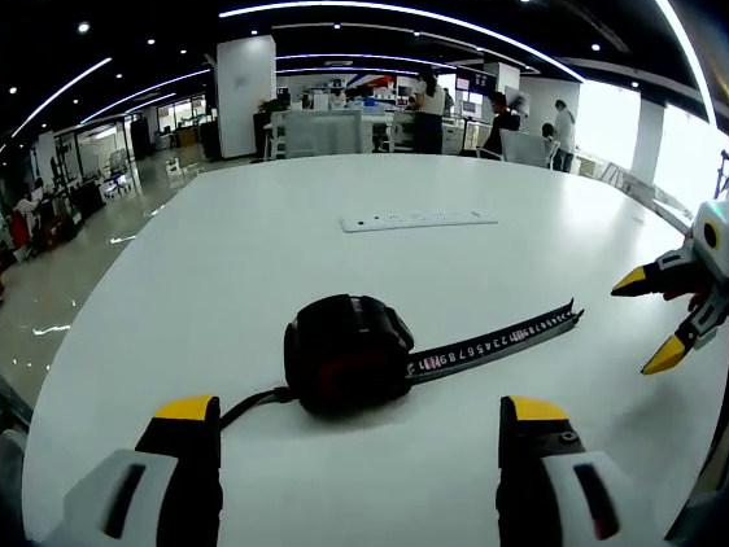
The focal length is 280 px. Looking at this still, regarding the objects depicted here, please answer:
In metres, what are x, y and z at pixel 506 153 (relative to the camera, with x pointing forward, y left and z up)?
(1.206, -0.741, 0.634)

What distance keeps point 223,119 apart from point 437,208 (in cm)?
518.4

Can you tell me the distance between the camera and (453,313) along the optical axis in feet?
0.92

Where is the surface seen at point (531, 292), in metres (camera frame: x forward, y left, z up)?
(0.308, -0.215, -0.024)

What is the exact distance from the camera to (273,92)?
4.08 m

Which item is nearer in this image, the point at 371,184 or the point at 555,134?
the point at 371,184

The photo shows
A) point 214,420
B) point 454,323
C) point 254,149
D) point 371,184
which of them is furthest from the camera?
point 254,149

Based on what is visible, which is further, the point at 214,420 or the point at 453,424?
the point at 453,424

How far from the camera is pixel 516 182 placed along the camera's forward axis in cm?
76.9

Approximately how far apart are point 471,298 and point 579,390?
16.4 cm

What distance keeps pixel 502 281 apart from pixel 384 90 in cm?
631.3

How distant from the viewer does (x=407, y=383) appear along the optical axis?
0.656 feet

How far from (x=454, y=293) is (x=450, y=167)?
2.195ft

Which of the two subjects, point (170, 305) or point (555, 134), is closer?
point (170, 305)

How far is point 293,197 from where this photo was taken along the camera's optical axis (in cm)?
55.5

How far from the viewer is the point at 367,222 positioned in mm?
452

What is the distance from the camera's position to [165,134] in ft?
14.32

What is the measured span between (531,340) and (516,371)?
41 mm

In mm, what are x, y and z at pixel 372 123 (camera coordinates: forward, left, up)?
(2918, -89, 1777)

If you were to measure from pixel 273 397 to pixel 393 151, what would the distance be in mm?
3228

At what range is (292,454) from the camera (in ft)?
0.52

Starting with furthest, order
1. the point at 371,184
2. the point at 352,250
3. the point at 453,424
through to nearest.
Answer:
1. the point at 371,184
2. the point at 352,250
3. the point at 453,424

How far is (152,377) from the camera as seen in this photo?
19.4 cm
